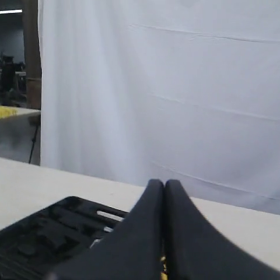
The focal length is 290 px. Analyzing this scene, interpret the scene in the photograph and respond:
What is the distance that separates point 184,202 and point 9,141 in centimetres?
306.3

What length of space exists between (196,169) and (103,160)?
35.1 cm

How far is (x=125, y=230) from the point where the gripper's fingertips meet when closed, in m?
0.045

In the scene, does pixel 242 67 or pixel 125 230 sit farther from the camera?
pixel 242 67

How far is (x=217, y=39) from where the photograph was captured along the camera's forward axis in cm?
89.5

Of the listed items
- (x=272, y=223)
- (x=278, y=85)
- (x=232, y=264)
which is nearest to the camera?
(x=232, y=264)

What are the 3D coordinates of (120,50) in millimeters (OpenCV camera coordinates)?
(-68, -310, 996)

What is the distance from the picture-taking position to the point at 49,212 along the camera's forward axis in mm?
570

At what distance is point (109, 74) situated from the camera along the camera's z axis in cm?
102.1

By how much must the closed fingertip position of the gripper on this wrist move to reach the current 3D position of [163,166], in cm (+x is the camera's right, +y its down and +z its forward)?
(7.8, 6.8, 92.3)

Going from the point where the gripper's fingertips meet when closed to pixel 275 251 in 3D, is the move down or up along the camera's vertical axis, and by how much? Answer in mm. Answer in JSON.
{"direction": "down", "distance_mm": 174}

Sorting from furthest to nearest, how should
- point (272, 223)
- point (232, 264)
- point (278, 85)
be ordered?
point (278, 85), point (272, 223), point (232, 264)

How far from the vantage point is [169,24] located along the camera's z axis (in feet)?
3.061

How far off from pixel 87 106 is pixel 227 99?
19.98 inches

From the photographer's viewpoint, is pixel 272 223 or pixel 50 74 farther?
pixel 50 74

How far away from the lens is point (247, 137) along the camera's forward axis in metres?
0.923

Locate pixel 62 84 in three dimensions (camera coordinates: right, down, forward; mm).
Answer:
(-292, -209, 1102)

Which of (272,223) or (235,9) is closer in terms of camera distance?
(272,223)

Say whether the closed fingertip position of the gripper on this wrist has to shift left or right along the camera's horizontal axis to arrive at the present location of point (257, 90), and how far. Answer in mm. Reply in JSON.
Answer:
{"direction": "right", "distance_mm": 359}

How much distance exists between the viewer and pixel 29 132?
2.828 meters

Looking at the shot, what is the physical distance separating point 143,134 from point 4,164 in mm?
466

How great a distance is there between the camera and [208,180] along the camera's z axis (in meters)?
0.997

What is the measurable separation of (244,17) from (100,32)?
0.480 meters

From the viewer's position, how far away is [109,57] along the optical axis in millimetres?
1010

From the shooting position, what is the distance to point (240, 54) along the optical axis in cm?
88.0

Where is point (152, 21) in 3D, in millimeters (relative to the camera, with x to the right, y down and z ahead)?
(40, -395, 948)

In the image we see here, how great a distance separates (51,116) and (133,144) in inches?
13.77
